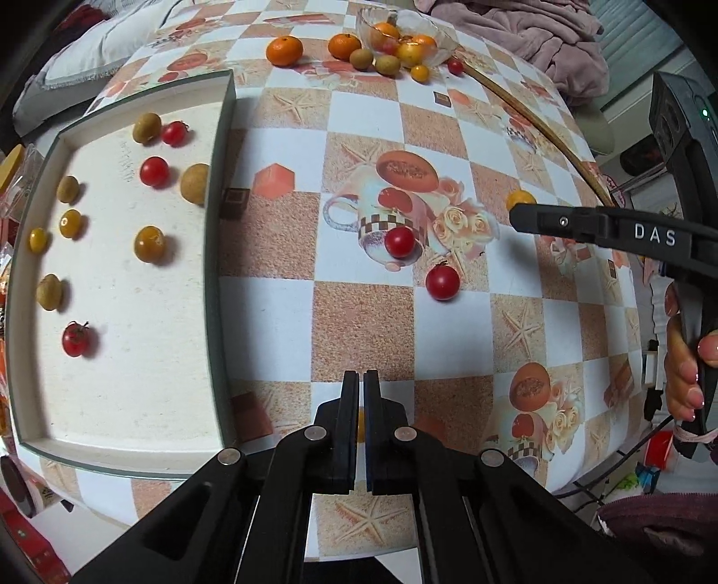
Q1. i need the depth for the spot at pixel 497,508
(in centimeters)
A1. approximately 4.6 centimeters

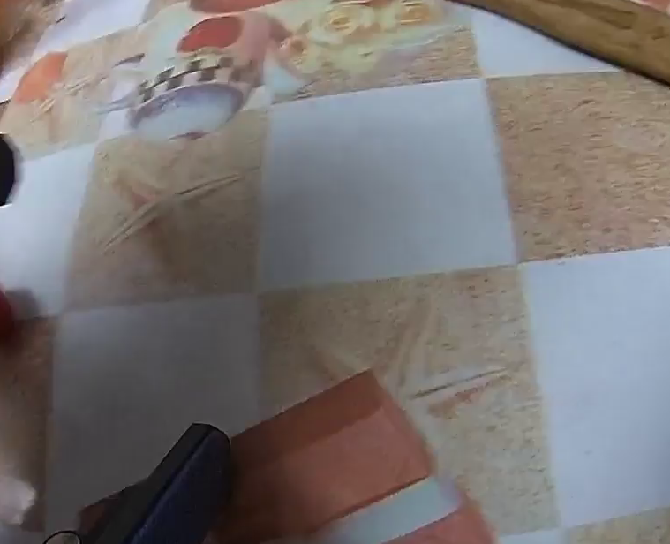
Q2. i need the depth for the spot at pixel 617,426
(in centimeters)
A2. approximately 10.5 centimeters

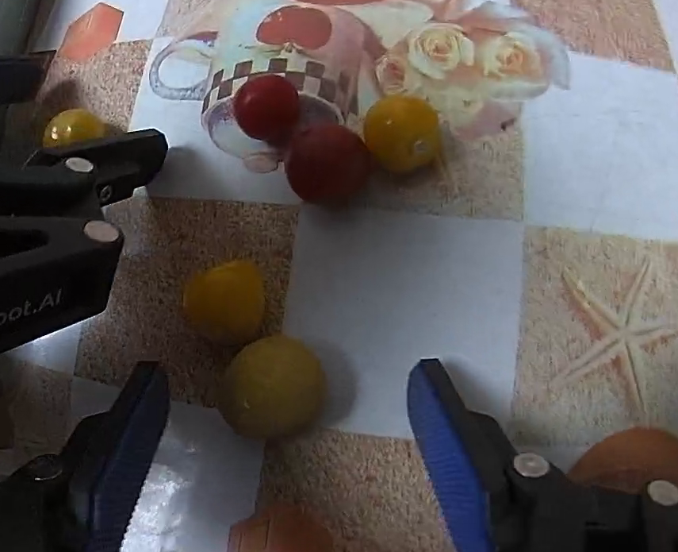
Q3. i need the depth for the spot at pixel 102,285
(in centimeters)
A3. approximately 8.9 centimeters

